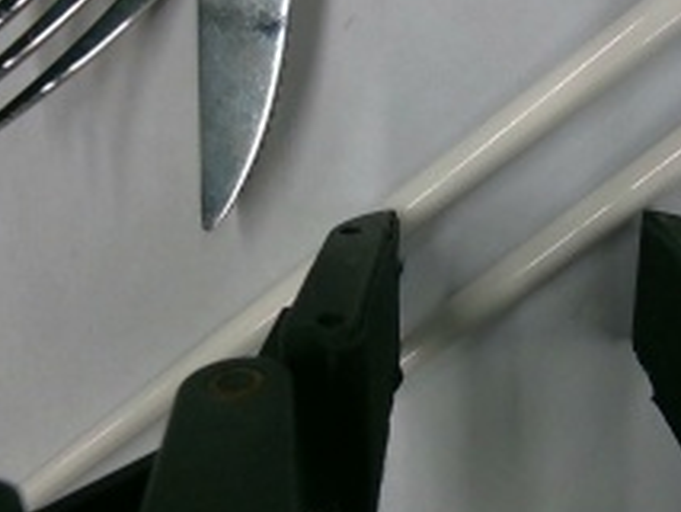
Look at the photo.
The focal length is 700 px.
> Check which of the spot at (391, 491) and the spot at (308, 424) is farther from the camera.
The spot at (391, 491)
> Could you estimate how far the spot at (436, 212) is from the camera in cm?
About 10.9 cm
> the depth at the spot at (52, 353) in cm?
About 13.3 cm
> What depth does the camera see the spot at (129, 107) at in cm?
About 11.7 cm
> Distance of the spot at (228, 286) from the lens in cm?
About 12.1 cm
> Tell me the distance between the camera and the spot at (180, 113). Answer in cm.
About 11.5 cm
